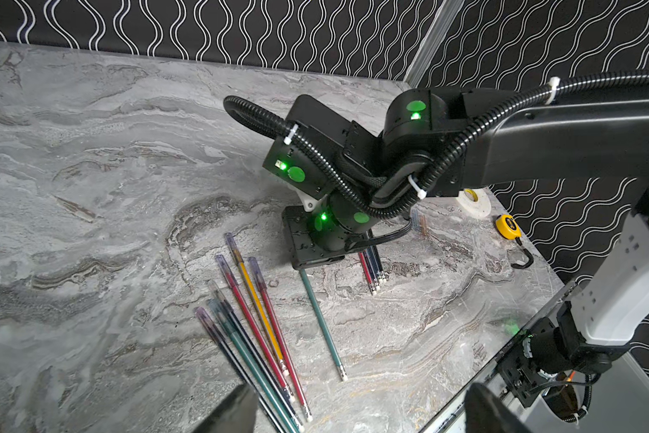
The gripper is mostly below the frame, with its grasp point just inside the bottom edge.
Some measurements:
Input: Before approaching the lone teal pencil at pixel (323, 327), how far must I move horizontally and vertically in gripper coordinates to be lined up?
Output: left: 5.4 centimeters, down: 18.3 centimeters
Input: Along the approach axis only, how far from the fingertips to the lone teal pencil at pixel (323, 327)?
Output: 23.4 centimeters
